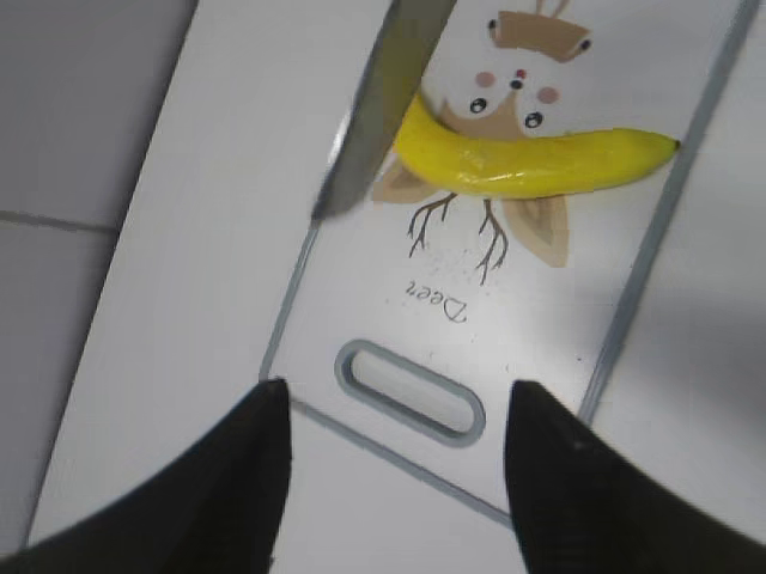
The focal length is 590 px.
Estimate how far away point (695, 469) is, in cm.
33.3
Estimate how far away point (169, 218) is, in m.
0.490
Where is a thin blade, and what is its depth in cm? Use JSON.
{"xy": [374, 140], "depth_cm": 41.6}
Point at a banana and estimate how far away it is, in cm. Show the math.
Position in the image: (530, 168)
Endpoints: (396, 136), (642, 177)
Size in pixels = √((642 − 396)² + (177 − 136)²) = 249 px
True size ≈ 14.9 cm
Depth = focal length × true size ÷ size in pixels = 590 × 14.9 ÷ 249 = 35.3 cm
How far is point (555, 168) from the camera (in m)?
0.336
